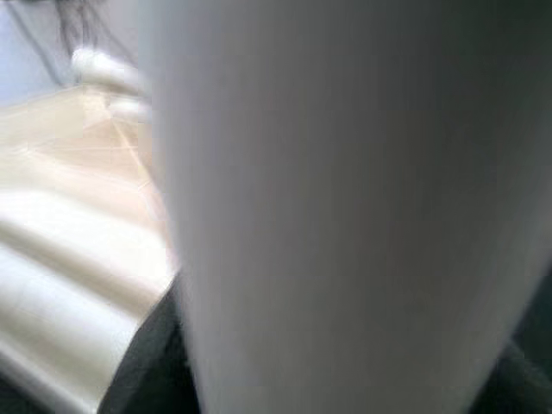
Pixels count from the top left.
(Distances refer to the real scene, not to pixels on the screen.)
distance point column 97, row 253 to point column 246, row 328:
0.20 m
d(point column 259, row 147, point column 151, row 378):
0.04 m
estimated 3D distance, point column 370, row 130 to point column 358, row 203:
0.01 m
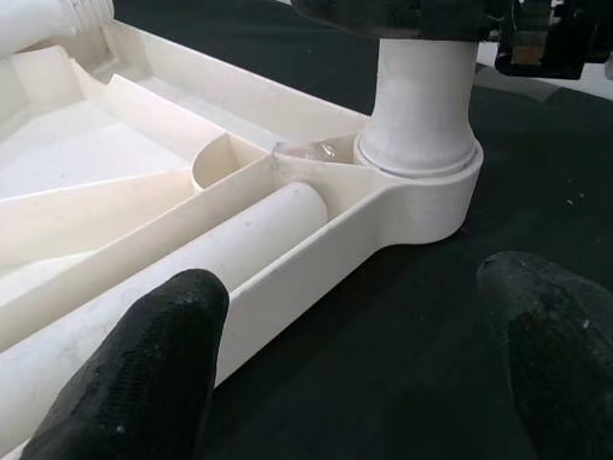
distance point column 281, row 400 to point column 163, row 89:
0.28 m
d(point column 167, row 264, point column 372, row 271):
0.10 m
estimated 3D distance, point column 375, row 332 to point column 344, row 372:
0.02 m
